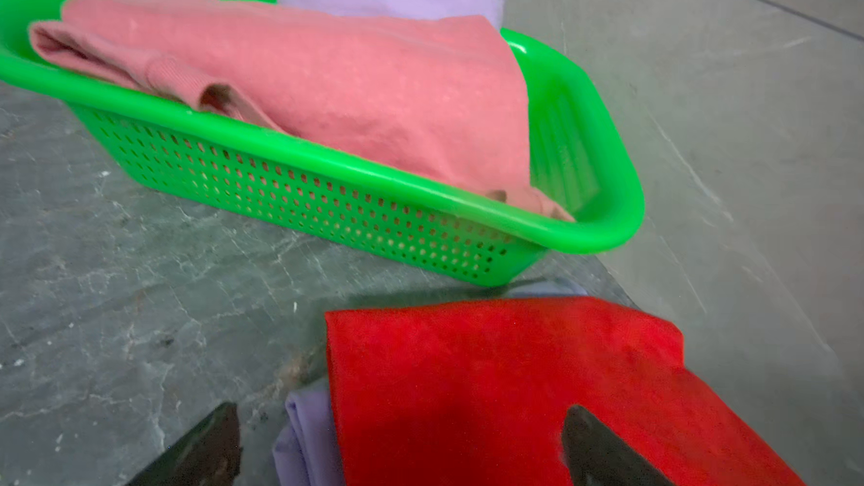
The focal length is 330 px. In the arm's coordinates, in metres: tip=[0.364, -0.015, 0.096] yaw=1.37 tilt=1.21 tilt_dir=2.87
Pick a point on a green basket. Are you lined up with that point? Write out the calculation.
Green basket: at (311, 193)
Going straight down, the gripper lands at: (376, 456)
Error right in the picture ≈ -0.047 m
Error up in the picture ≈ 0.116 m
Picture right, in the arm's axes = (cos(yaw), sin(yaw)) = (cos(1.37), sin(1.37)) = (0.199, 0.980)
Picture up, in the arm's axes = (-sin(yaw), cos(yaw)) = (-0.980, 0.199)
Move = error right × picture right + error up × picture up = -0.047 × (0.199, 0.980) + 0.116 × (-0.980, 0.199) = (-0.123, -0.023) m
Target = tip + move = (0.364, -0.015) + (-0.123, -0.023) = (0.241, -0.038) m
Length of the move = √((-0.123)² + (-0.023)²) = 0.125 m
Lined up (within 0.02 m)? 0.125 ≥ 0.02, so no
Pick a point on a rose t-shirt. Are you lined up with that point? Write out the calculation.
Rose t-shirt: at (335, 81)
Going straight down, the gripper lands at: (376, 456)
Error right in the picture ≈ -0.041 m
Error up in the picture ≈ 0.158 m
Picture right, in the arm's axes = (cos(yaw), sin(yaw)) = (cos(1.37), sin(1.37)) = (0.199, 0.980)
Picture up, in the arm's axes = (-sin(yaw), cos(yaw)) = (-0.980, 0.199)
Move = error right × picture right + error up × picture up = -0.041 × (0.199, 0.980) + 0.158 × (-0.980, 0.199) = (-0.163, -0.009) m
Target = tip + move = (0.364, -0.015) + (-0.163, -0.009) = (0.201, -0.024) m
Length of the move = √((-0.163)² + (-0.009)²) = 0.163 m
Lined up (within 0.02 m)? 0.163 ≥ 0.02, so no
